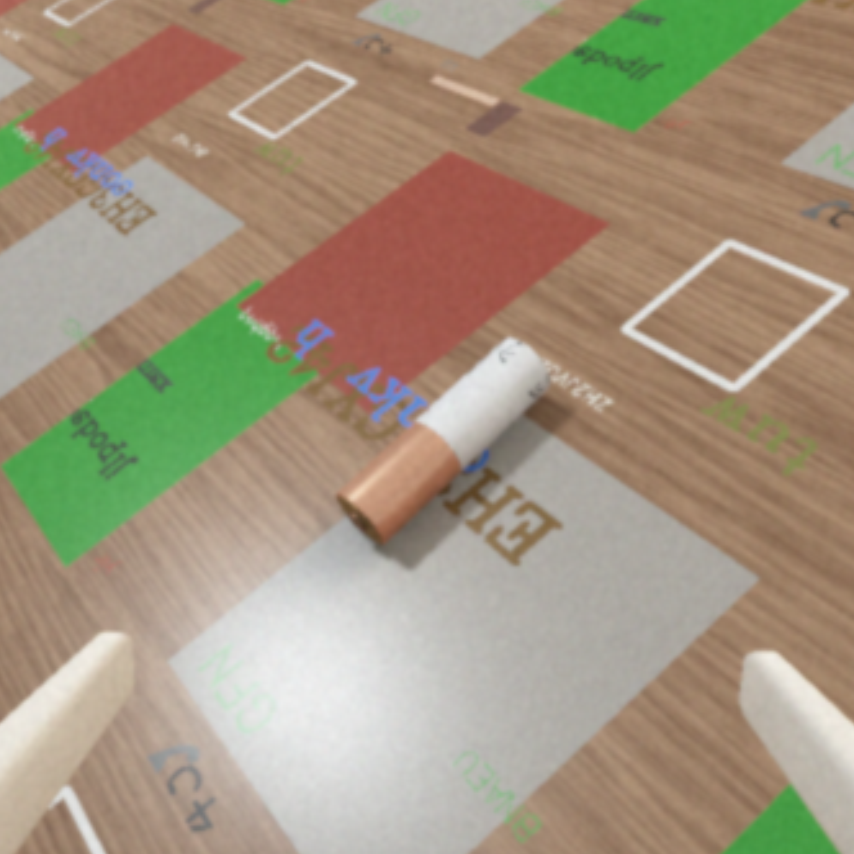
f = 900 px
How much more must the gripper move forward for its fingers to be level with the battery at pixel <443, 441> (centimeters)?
10.4 centimeters

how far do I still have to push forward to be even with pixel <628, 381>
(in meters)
0.126 meters

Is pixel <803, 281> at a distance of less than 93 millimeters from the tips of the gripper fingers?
nope

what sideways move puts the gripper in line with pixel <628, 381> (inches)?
right: 2.1 inches

